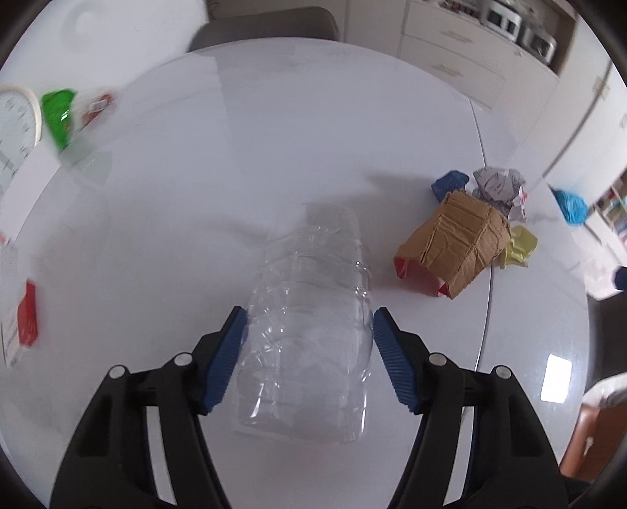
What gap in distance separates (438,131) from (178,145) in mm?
338

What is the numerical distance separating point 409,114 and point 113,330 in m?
0.425

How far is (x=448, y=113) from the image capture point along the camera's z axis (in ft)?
0.952

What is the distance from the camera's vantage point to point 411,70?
0.368 meters

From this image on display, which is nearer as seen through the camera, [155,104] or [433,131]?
[433,131]

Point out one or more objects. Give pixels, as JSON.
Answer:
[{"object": "crushed clear plastic bottle", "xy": [314, 313]}]

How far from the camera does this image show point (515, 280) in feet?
0.567

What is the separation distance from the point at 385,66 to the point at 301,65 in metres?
0.175

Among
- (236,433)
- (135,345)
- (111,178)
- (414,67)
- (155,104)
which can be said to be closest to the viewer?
(236,433)

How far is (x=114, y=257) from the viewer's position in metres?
0.178

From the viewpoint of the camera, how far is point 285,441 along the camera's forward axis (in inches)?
4.88

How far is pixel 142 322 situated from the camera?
15.5cm

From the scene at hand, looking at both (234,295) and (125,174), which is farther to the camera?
(125,174)

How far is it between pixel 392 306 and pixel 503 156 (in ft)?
1.041

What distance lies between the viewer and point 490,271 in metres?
0.177

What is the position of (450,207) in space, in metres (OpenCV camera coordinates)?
(0.098, -0.033, 0.145)

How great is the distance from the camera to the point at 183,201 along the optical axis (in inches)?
8.03

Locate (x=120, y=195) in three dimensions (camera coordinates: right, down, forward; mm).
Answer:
(-219, -68, 211)
